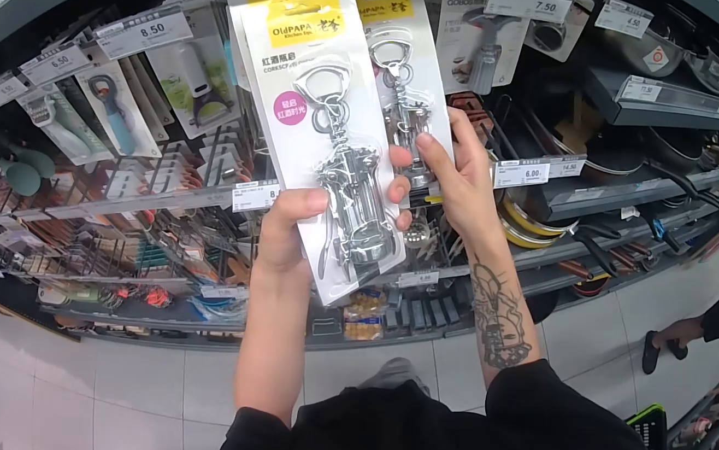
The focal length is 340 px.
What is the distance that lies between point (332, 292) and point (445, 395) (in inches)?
56.08

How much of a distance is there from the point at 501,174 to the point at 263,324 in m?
0.39

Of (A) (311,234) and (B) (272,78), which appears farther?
(A) (311,234)

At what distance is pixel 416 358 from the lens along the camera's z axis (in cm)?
145.0

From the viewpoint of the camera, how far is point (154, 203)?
45.8cm

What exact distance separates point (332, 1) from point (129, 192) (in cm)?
52.5

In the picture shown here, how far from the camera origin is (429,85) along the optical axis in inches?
12.06

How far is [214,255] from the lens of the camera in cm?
89.8

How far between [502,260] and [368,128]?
0.21 m

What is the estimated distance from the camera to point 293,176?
236 mm

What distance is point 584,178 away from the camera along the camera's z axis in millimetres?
592

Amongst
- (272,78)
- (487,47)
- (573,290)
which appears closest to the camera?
(272,78)

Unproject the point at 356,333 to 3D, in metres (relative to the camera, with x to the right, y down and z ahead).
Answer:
(-0.005, 0.464, 1.398)

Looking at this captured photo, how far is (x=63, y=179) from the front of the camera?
0.53 meters

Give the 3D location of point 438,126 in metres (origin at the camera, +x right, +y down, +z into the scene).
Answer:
(0.080, -0.096, 0.321)

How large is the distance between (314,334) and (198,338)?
1.742 ft

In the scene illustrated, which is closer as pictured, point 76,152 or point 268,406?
point 268,406

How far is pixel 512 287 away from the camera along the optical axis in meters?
0.36

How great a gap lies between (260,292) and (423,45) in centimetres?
28.4

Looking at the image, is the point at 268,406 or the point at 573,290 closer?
the point at 268,406

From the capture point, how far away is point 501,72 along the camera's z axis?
0.43 metres

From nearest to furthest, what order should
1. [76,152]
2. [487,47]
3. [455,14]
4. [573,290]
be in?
[455,14] < [487,47] < [76,152] < [573,290]

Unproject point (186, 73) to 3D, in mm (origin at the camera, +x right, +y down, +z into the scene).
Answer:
(-216, -189, 353)
